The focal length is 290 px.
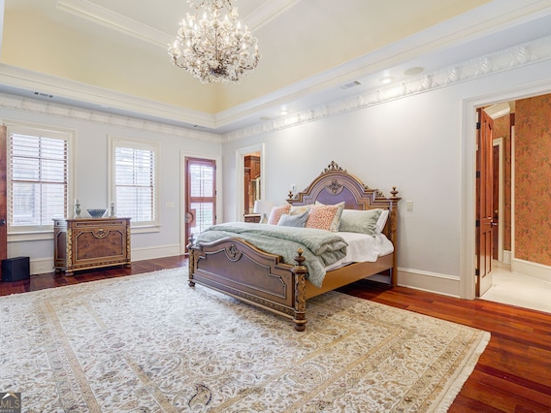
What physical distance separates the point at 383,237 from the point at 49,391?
3.72 m

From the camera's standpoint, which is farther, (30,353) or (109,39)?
(109,39)

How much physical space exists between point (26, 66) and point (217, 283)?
4.23 m

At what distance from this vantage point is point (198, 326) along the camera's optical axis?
2.67 meters

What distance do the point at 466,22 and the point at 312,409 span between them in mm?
3770

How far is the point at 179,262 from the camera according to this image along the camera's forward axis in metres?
5.58

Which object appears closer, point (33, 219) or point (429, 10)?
point (429, 10)

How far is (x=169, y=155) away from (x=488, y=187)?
5.75 m

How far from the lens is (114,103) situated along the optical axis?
4968 mm

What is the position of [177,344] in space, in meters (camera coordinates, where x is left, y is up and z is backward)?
(0.81, -1.13, -2.32)

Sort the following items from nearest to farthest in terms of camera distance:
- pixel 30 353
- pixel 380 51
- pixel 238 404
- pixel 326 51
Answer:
pixel 238 404 → pixel 30 353 → pixel 380 51 → pixel 326 51

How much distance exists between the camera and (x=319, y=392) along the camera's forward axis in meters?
1.74

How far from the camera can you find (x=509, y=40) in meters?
3.02

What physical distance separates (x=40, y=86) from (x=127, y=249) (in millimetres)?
2886

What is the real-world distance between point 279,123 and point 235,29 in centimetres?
276

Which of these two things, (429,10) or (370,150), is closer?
(429,10)

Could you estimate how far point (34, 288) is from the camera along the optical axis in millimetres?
3814

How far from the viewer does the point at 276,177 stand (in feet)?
19.0

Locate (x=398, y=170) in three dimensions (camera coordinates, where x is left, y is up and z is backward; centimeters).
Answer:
(-173, 52, -408)

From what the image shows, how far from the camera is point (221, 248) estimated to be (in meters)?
3.41

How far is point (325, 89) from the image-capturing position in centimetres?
431

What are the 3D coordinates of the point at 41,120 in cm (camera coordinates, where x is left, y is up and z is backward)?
(391, 143, -468)

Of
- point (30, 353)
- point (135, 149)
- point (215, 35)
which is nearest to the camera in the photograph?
point (30, 353)
